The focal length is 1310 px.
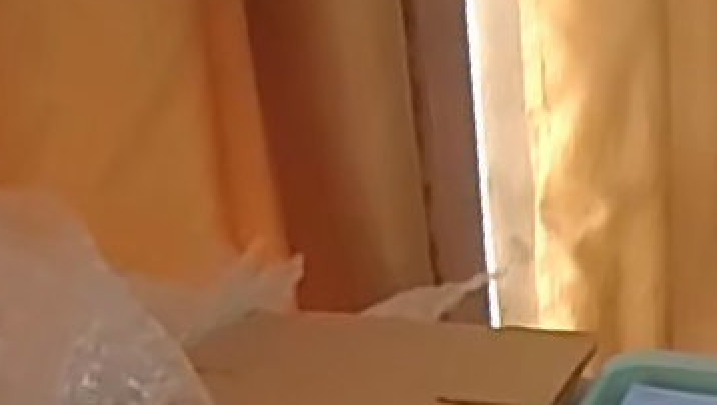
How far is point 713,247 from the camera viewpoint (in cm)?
115.5

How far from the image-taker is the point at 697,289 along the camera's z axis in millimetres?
1147

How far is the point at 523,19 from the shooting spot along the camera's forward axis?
3.381 ft

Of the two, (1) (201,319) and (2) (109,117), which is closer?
(1) (201,319)

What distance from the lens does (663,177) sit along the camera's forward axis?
1077 mm

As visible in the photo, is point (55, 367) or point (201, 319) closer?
point (55, 367)

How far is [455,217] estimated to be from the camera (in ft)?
2.732

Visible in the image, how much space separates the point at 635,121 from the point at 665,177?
0.060m

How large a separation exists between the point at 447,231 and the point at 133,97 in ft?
0.799

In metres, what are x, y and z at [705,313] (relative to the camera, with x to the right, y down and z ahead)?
(0.316, 0.100, 1.166)

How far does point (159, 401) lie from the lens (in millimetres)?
455

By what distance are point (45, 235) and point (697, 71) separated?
75.6 centimetres

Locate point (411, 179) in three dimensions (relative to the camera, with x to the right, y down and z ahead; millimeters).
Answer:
(28, -12, 697)

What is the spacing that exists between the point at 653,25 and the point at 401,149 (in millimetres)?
431

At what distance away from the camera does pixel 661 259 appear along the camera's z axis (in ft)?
3.588

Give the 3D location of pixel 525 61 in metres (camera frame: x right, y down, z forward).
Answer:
(0.133, -0.112, 1.039)

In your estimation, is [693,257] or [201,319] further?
[693,257]

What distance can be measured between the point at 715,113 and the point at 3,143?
718 millimetres

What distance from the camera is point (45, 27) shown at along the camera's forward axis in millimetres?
642

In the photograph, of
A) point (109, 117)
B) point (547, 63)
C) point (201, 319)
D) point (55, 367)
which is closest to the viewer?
point (55, 367)

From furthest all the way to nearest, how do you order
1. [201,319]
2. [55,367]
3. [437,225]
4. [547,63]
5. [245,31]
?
[547,63] > [437,225] > [245,31] > [201,319] > [55,367]

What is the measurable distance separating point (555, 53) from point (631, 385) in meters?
0.575

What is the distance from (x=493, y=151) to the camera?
1069 mm
